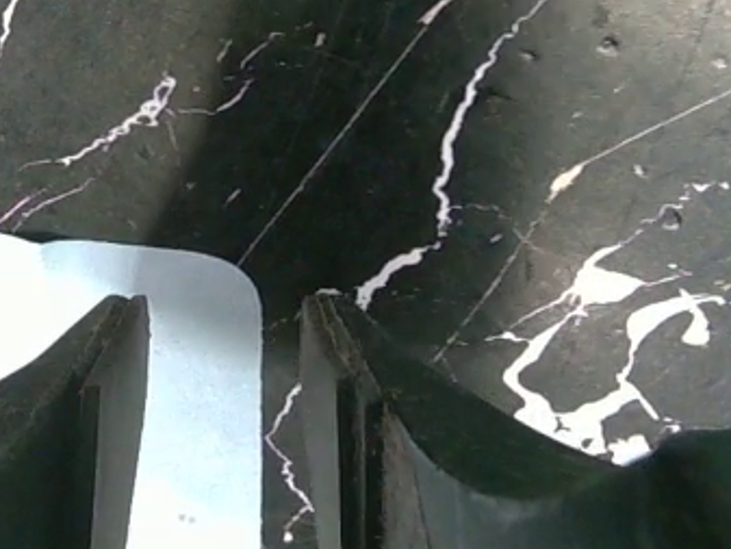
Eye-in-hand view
Can you measure point (341, 98) to point (48, 474)?
(a) 7.7 cm
(b) 5.3 cm
Answer: a
Distance of point (22, 181) from the lens?
(a) 14.8 cm
(b) 7.2 cm
Answer: a
What's the as-the-crow-flies distance from point (562, 304) to point (22, 181)?
(a) 6.8 cm
(b) 9.7 cm
Answer: b
how much deeper in the frame is point (391, 37) than point (48, 474)
(a) 4.9 cm
(b) 9.5 cm
(c) 6.8 cm
(d) 13.4 cm
Answer: a
